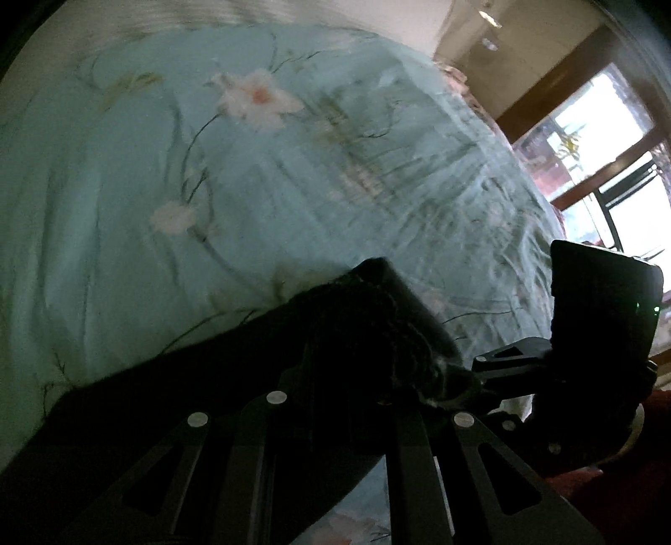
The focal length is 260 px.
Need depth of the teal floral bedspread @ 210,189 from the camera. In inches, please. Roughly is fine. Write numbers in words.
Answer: Seven inches.
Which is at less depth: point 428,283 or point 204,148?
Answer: Point 204,148.
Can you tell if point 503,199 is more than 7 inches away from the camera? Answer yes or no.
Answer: Yes.
